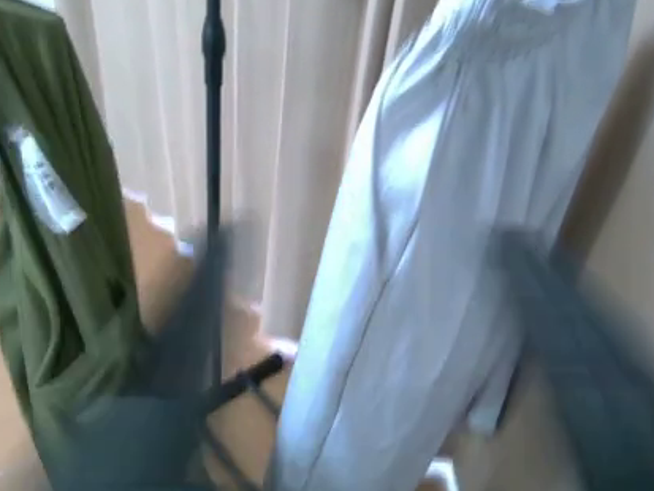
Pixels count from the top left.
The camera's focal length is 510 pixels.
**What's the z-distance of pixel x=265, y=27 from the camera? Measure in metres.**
0.911 metres

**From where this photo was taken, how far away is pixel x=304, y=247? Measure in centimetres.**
104.9 centimetres

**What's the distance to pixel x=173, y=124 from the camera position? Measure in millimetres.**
1159 millimetres

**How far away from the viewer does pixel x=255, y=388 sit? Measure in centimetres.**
118.8 centimetres

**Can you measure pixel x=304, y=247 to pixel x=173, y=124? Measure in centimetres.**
42.3 centimetres

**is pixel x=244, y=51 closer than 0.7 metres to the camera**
No

